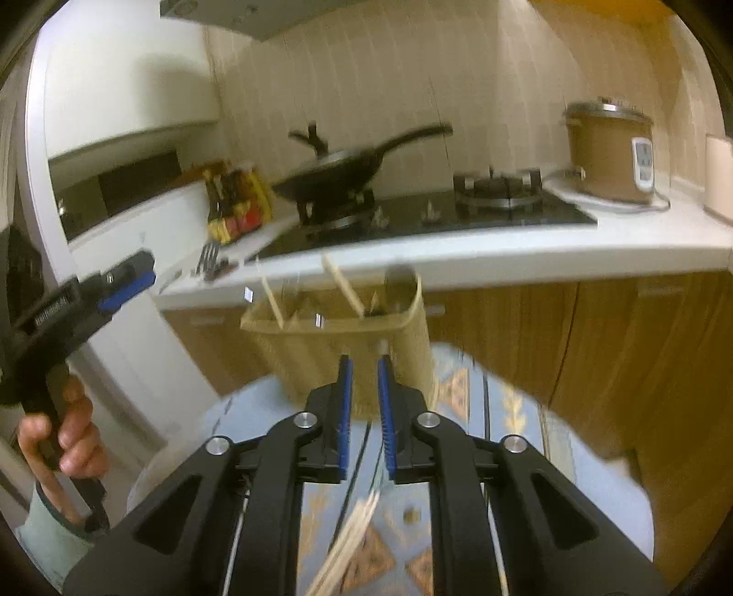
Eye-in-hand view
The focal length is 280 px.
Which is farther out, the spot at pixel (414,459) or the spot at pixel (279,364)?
spot at pixel (279,364)

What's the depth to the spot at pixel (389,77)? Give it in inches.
28.1

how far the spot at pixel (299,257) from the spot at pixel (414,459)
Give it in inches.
19.9

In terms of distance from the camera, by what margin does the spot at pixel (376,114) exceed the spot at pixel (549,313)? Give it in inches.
15.6

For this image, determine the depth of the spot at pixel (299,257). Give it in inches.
21.1

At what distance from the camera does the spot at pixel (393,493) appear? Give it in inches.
8.8

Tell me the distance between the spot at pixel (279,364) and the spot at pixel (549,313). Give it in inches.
16.6

